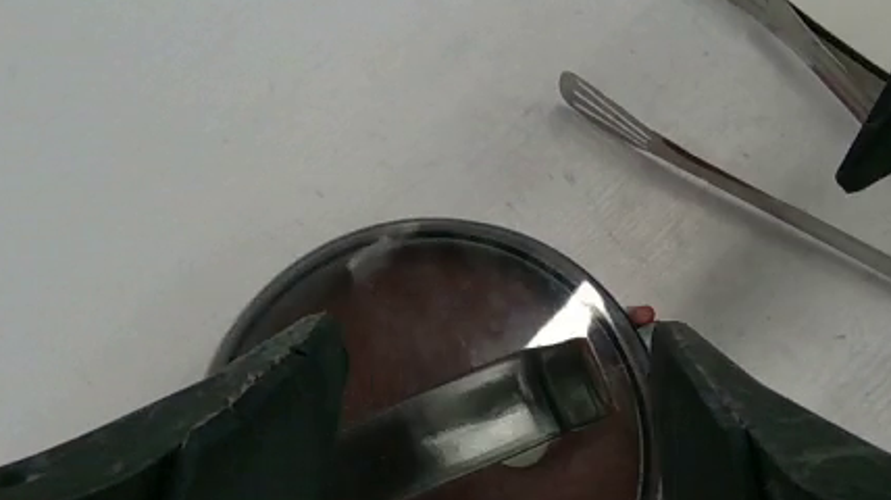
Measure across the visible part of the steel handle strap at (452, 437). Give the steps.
Real size ~ 2.3 cm
Endpoints: (432, 390), (468, 474)
Size in the image = sqrt((468 - 432)**2 + (474 - 390)**2) = 91 px
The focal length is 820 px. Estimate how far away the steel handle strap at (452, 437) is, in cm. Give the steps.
Depth = focal length * real size / size in the image = 820 * 2.3 / 91 = 20.7 cm
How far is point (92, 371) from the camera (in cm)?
39.5
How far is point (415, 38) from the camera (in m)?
0.429
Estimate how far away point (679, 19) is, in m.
0.428
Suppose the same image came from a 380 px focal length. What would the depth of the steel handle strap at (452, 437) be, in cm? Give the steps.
Depth = focal length * real size / size in the image = 380 * 2.3 / 91 = 9.6 cm
